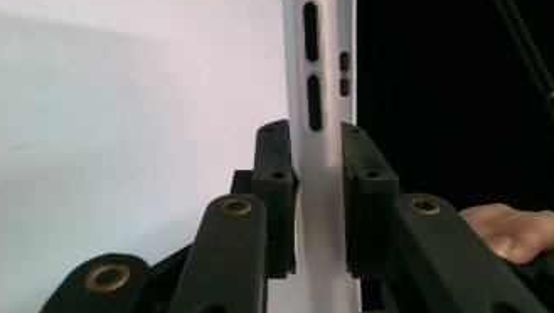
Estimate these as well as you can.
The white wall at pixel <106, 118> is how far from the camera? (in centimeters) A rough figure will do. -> 20 centimeters.
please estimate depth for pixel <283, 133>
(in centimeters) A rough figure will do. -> 11 centimeters.
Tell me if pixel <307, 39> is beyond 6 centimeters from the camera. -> Yes.
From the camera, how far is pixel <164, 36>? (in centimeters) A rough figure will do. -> 27 centimeters.
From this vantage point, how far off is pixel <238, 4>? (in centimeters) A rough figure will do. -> 41 centimeters.
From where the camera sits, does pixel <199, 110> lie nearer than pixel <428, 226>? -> No.
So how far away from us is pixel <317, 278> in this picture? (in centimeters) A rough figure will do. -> 9 centimeters.
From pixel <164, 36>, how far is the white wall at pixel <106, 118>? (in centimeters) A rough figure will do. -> 10 centimeters.
